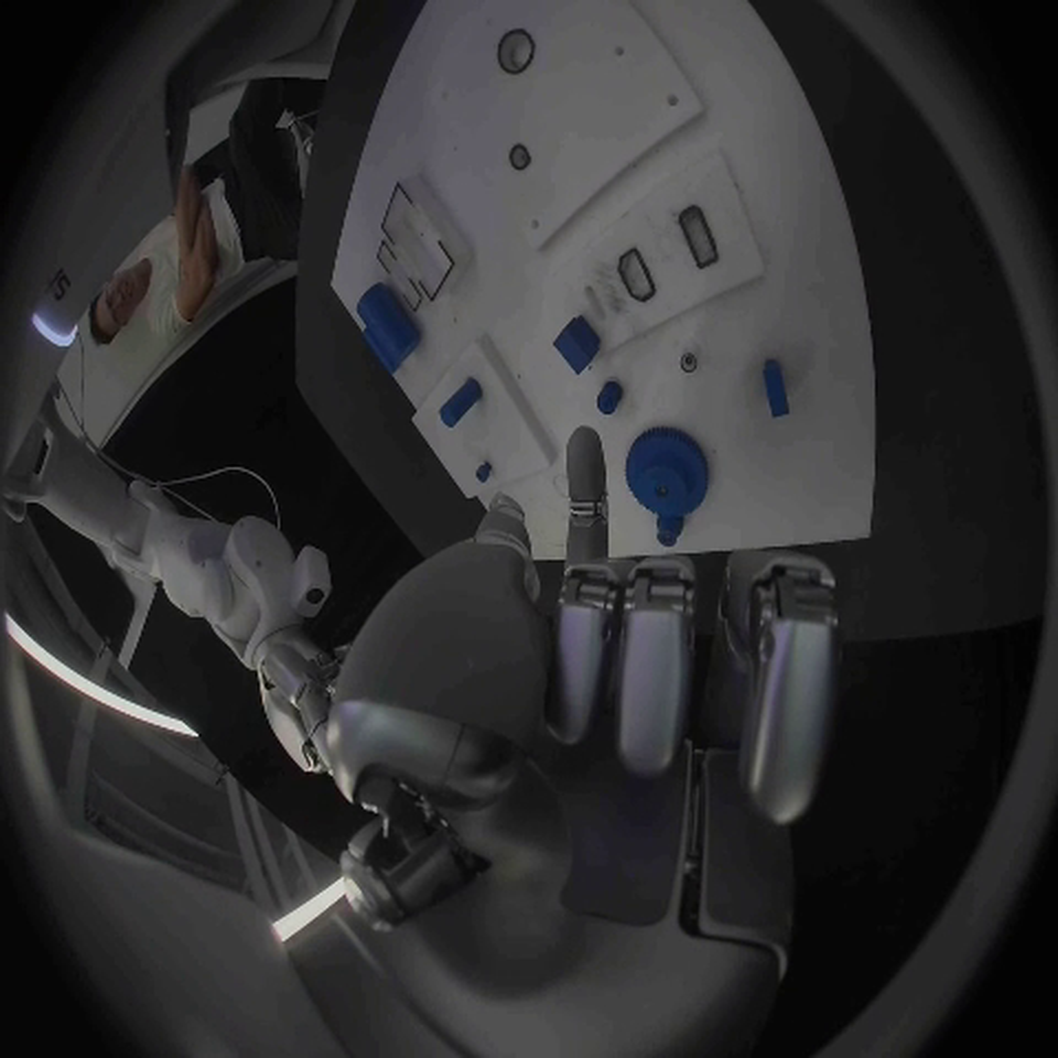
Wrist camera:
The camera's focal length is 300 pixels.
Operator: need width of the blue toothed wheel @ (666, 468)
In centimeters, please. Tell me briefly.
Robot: About 5.2 cm.
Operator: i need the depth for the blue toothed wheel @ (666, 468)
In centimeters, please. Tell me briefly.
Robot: Depth: 18.2 cm.
